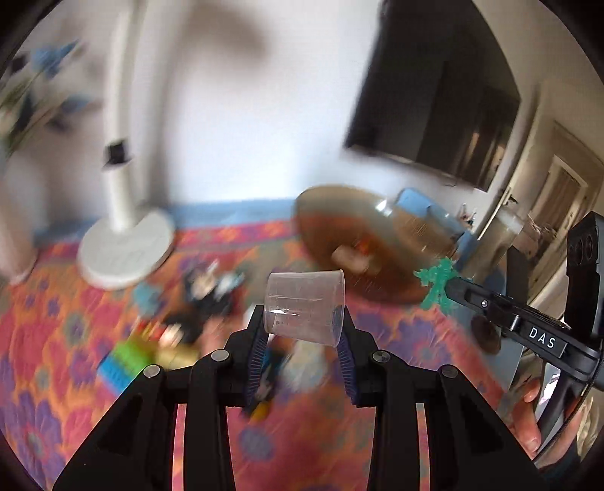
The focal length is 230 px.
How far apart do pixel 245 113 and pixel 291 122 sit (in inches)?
3.58

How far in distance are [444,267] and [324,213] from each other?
27.8 cm

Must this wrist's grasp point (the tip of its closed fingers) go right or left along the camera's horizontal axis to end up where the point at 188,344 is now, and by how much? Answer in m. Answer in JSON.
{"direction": "left", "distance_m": 0.108}

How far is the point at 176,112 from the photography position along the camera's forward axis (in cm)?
28.1

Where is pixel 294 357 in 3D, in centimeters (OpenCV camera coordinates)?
(-0.5, 10.4, 21.3)

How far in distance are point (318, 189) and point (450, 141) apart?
1.353 feet

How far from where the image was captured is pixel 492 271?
0.38 meters

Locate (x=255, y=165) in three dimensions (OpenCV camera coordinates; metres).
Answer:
(-0.084, -0.166, 0.417)

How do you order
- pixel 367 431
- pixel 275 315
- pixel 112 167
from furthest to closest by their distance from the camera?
pixel 112 167 > pixel 367 431 > pixel 275 315

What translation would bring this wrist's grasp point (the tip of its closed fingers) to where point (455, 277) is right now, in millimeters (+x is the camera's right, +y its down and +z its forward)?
(122, -15, 20)

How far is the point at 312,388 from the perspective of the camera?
0.20 m

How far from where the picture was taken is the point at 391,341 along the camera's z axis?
26.9 cm

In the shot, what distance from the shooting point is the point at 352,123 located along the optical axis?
0.34 m

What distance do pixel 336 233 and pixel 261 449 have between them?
0.36 meters

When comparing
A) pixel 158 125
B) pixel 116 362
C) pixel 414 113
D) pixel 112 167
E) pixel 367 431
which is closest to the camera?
pixel 116 362

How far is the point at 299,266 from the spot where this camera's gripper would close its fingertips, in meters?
0.21

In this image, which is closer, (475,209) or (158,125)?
(158,125)

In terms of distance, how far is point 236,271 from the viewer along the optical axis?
0.30 m

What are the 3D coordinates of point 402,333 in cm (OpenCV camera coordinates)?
(14.1, 11.1, 28.3)

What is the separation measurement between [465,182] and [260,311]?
849 millimetres

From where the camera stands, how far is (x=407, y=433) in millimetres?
42

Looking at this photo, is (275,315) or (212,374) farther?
(275,315)

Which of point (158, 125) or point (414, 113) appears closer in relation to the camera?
point (158, 125)

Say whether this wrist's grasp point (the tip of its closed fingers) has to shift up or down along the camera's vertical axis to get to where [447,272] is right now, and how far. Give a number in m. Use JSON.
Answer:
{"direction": "up", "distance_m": 0.019}

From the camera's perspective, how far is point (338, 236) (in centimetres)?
41.5

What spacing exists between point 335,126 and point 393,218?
22.4 cm

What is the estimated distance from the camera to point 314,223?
1.306ft
